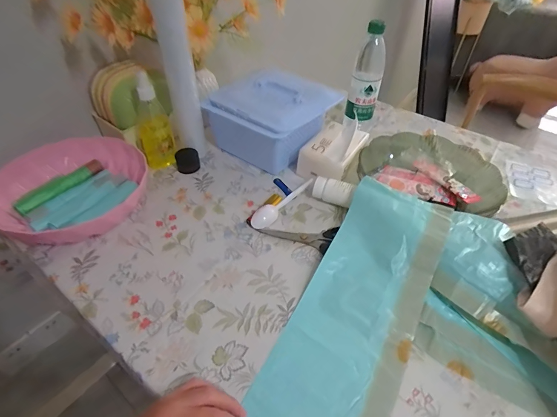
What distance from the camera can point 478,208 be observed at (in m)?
0.570

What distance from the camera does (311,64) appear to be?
1547 millimetres

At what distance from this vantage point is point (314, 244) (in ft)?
1.700

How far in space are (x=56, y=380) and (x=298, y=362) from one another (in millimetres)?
886

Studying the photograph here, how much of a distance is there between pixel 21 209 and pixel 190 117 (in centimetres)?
32.6

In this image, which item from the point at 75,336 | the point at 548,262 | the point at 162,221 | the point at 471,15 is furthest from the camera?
the point at 471,15

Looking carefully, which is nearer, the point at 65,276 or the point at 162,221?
the point at 65,276

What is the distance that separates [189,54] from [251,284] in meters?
0.400

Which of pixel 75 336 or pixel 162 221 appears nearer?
pixel 162 221

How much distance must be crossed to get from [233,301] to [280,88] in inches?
16.60

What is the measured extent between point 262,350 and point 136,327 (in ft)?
0.541

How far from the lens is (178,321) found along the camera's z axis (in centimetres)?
43.0

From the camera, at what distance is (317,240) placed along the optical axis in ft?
1.711

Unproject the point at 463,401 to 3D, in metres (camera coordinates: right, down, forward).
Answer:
(0.207, 0.215, 0.368)

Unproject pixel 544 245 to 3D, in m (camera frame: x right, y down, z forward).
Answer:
(0.341, 0.048, 0.422)

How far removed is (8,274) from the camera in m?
0.704

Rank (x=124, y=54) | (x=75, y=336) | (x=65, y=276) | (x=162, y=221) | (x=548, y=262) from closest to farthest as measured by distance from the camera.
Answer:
(x=548, y=262)
(x=65, y=276)
(x=162, y=221)
(x=124, y=54)
(x=75, y=336)

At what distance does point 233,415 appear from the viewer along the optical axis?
1.100 feet

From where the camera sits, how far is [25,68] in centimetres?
64.5

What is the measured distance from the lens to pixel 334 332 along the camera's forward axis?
0.416 meters

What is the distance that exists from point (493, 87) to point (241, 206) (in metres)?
2.307

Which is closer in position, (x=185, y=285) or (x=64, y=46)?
(x=185, y=285)

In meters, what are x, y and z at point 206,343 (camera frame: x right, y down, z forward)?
(-0.089, 0.168, 0.410)
